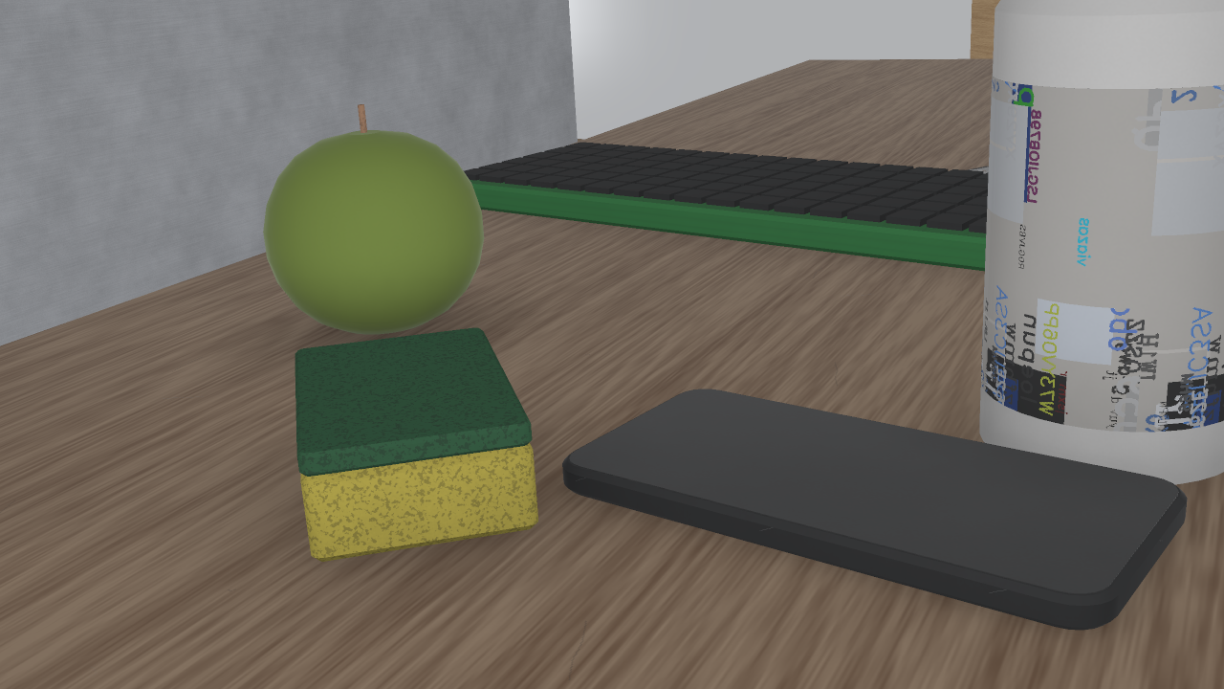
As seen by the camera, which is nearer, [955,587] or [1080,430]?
[955,587]

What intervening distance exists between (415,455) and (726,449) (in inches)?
3.38

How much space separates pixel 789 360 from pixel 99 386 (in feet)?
0.789

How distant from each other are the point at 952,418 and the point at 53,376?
0.314m

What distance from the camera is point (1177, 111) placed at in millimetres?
297

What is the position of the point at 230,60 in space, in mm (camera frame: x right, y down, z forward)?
(-298, -221, 999)

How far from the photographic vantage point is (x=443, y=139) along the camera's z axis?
126.7 cm

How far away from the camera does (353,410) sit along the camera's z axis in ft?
1.074

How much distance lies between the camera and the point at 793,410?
1.207ft

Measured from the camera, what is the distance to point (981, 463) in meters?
0.325

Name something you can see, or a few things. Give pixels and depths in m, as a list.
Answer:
- phone (892, 502): 0.306 m
- keyboard (752, 199): 0.607 m

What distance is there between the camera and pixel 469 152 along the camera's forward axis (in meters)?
1.310

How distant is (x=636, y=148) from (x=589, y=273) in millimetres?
223

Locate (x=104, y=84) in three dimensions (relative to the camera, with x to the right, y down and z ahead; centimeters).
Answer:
(-35.4, -18.1, 89.2)

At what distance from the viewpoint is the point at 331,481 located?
0.997 feet

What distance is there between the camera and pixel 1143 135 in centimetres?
30.0

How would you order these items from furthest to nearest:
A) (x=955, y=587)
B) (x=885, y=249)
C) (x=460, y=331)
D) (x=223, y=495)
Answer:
(x=885, y=249) → (x=460, y=331) → (x=223, y=495) → (x=955, y=587)

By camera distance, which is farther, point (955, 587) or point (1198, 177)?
point (1198, 177)
